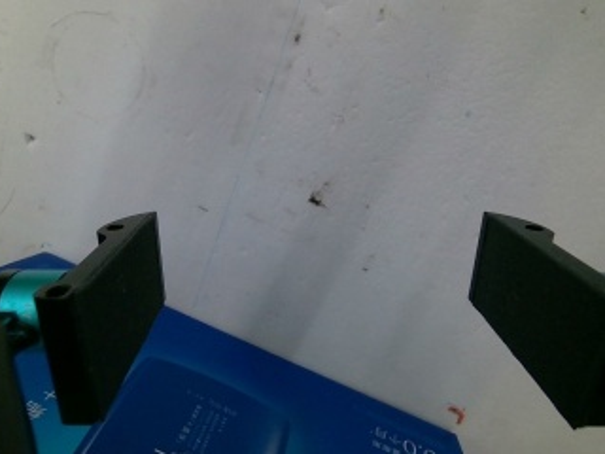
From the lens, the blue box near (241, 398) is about seven inches away.
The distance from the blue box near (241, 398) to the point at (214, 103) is five inches.
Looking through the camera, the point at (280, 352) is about nine inches away.
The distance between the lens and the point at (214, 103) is eight inches.
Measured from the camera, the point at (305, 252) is eight inches away.
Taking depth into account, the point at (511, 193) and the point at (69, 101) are nine inches apart.
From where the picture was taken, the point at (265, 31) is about eight inches away.
